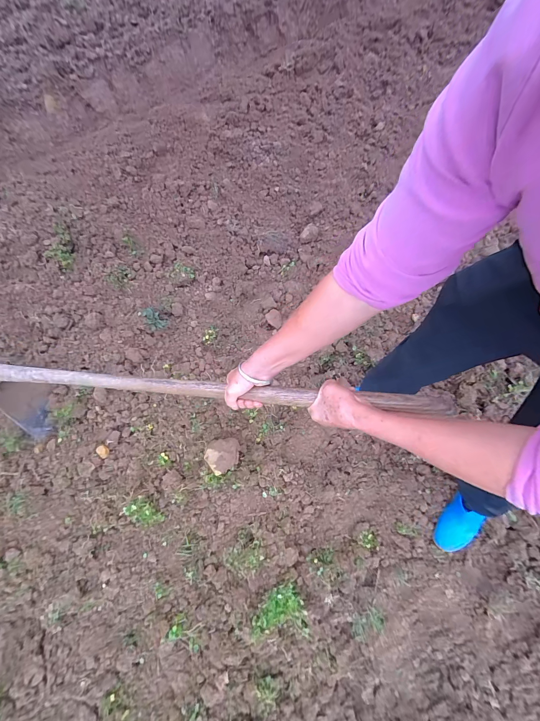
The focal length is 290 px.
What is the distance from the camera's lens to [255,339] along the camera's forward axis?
1.03 m

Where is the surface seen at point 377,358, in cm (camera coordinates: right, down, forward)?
(36.7, -0.6, 99.0)

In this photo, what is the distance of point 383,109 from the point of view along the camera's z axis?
135.5 centimetres

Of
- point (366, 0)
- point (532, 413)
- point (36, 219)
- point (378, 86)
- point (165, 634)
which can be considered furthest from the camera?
point (366, 0)

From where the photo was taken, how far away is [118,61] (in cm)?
138.8

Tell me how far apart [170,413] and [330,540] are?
64.7 cm

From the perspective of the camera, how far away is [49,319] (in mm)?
1013

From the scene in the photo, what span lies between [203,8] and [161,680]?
3.01 m

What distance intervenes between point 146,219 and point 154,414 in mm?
741

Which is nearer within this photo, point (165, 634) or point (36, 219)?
point (165, 634)

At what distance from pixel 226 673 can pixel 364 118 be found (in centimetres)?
209.6

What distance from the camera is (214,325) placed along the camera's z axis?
3.395 ft

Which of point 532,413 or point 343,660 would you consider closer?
point 532,413

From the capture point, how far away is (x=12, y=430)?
0.91 metres

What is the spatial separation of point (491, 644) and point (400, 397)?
0.94m

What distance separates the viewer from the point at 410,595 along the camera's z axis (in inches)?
34.47

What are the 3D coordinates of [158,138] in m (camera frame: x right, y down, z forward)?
(-0.458, -0.913, 1.198)

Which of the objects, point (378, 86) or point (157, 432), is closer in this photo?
point (157, 432)

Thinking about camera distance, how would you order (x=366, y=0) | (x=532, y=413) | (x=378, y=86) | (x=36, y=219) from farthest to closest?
(x=366, y=0) → (x=378, y=86) → (x=36, y=219) → (x=532, y=413)

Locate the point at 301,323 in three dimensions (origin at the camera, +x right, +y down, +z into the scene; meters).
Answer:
(0.042, -0.049, 0.389)

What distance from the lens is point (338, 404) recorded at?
1.294 feet

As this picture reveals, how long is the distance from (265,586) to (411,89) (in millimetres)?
2143

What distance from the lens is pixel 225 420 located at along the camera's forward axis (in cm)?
96.1
